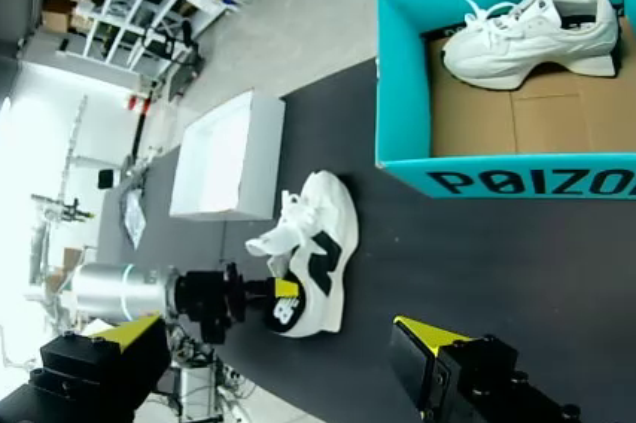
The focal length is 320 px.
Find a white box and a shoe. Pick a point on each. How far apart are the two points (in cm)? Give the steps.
White box: pixel (227, 172), depth ≈ 88.1 cm
Shoe: pixel (310, 247), depth ≈ 49.1 cm
Offset in the image plane ≈ 26.1 cm
Depth offset = 88.1 - 49.1 = 39.0 cm
Total distance = √(offset in the image plane² + depth offset²) = √(26.1² + 39.0²) = 46.9 cm
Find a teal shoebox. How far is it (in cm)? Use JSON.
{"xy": [422, 5], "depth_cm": 37.2}
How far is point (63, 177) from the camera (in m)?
3.268
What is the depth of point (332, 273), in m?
0.505
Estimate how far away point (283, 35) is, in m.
2.235
